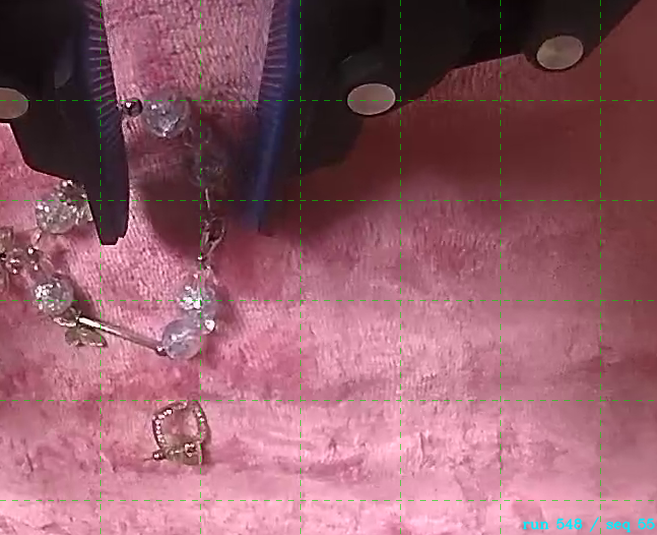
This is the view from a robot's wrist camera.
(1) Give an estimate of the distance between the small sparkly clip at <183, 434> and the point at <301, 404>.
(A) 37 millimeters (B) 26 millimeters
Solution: A
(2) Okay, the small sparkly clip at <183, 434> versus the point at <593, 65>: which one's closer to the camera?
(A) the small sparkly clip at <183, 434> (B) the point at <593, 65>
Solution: B
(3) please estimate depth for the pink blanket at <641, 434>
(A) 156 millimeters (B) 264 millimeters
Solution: A
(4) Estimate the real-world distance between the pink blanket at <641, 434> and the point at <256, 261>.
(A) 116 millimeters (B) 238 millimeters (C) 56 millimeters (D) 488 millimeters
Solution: A
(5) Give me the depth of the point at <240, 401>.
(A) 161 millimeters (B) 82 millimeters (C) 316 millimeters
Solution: A
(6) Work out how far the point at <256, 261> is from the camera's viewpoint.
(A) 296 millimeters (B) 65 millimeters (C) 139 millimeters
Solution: C
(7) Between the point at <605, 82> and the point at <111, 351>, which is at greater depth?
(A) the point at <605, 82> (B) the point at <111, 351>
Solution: B
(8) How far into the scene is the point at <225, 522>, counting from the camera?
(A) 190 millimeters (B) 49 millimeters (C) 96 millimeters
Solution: A
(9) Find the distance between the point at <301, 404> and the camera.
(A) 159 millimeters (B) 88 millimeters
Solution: A
